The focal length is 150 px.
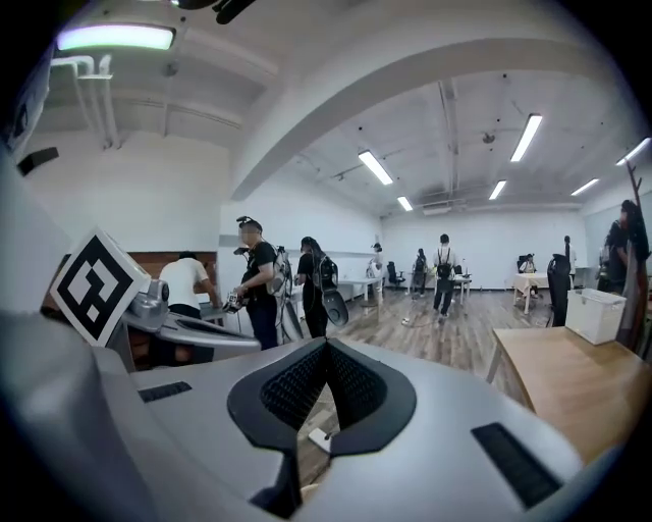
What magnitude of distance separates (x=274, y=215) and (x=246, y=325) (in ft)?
5.860

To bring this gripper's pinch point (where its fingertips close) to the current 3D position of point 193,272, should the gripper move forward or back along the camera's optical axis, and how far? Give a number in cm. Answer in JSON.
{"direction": "forward", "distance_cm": 91.1}

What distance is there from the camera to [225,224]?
1.753m

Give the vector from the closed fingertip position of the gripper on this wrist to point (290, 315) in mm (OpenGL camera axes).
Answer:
(-337, -422, -1219)

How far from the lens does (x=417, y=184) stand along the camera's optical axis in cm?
368.8

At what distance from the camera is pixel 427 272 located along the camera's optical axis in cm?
432.5

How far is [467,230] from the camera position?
3874mm

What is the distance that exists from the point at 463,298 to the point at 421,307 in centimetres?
157.5

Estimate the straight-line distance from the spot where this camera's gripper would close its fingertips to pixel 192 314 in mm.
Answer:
1246

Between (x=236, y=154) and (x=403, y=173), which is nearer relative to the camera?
(x=236, y=154)

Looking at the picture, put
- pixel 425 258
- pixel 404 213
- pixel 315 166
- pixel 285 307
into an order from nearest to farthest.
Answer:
1. pixel 285 307
2. pixel 315 166
3. pixel 425 258
4. pixel 404 213

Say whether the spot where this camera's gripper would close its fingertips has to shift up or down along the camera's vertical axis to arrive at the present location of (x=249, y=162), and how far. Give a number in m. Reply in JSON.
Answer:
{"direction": "up", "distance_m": 1.081}

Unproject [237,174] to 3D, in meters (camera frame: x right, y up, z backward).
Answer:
(-1.074, 1.047, -1.500)

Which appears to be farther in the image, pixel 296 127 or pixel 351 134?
pixel 351 134

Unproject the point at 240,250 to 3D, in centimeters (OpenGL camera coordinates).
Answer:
(-78.2, 11.7, -124.8)

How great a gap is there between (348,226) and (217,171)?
319.5 centimetres

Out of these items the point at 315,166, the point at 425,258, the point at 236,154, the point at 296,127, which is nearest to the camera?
the point at 296,127

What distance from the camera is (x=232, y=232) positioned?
1825 millimetres

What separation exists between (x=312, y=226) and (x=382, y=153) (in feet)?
6.845

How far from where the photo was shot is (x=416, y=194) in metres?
4.324

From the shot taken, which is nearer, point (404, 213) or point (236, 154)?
point (236, 154)

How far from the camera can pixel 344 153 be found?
250.8 centimetres

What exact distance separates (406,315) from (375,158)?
3.058 meters

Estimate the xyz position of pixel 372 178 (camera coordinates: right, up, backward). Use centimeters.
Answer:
(107.5, 208.5, -340.9)

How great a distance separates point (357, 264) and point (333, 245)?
1293 millimetres

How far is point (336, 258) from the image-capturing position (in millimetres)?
3824

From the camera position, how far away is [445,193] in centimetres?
391.1
